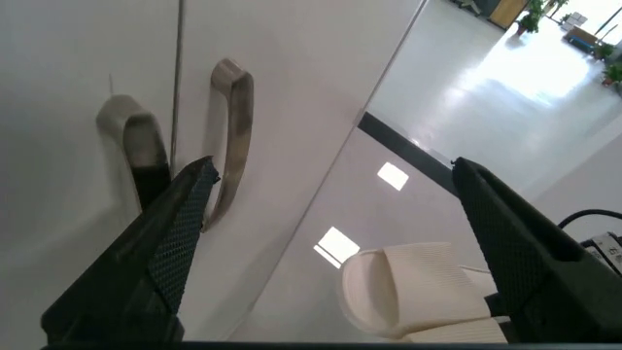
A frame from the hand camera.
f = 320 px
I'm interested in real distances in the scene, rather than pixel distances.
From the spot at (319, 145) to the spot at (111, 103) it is 25.2 cm.
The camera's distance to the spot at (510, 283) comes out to 9.3 cm.
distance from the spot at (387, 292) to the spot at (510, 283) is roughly 20.6 cm
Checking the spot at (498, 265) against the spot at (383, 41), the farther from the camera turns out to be the spot at (383, 41).
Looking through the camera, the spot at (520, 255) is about 8.8 cm away.
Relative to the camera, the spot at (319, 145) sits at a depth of 33.4 cm.
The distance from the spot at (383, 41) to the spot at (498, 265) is 25.1 cm.
